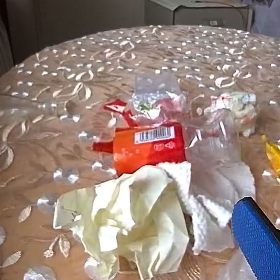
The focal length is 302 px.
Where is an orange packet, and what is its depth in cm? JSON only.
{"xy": [145, 148], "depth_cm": 22.4}
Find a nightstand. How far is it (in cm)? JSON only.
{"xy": [194, 9], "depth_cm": 130.3}
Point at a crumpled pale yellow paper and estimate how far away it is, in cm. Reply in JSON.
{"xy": [130, 224], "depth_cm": 17.1}
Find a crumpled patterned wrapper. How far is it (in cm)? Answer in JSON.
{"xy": [238, 109], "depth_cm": 30.1}
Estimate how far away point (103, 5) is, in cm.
155.7
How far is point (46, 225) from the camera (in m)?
0.234
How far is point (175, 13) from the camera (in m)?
1.298
